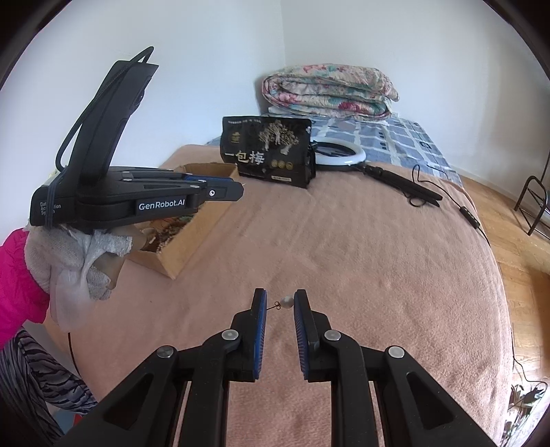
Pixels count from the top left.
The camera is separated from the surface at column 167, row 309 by 0.262 meters.
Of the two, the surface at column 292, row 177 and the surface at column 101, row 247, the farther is the surface at column 292, row 177.
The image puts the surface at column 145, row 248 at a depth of 0.322 meters.
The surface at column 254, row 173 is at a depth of 0.487 meters.
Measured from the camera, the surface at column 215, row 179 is 0.175 meters away.
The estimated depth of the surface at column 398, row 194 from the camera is 0.424 meters.
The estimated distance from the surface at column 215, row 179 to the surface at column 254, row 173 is 0.330 meters.
